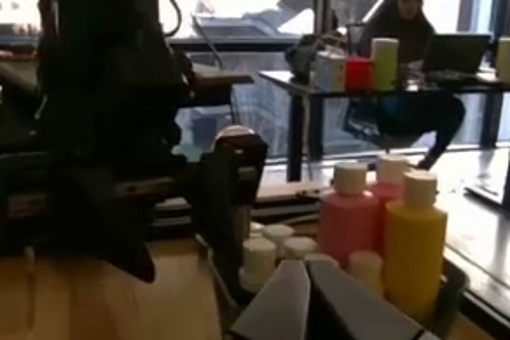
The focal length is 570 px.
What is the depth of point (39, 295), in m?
0.587
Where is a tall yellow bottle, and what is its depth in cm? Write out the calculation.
Position in the image: (411, 267)
Opposite edges: (385, 242), (442, 247)
Apparent size = sqrt((442 - 385)^2 + (247 - 242)^2) = 57 px
Physical size ≈ 4.5 cm
Distance = focal length * physical size / apparent size = 570 * 4.5 / 57 = 45.0 cm
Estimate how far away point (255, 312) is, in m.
0.080
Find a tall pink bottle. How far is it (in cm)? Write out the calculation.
Position in the image: (348, 206)
Opposite edges: (320, 211), (377, 217)
Apparent size = sqrt((377 - 320)^2 + (217 - 211)^2) = 57 px
Physical size ≈ 4.7 cm
Distance = focal length * physical size / apparent size = 570 * 4.7 / 57 = 47.0 cm
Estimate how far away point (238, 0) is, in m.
3.544
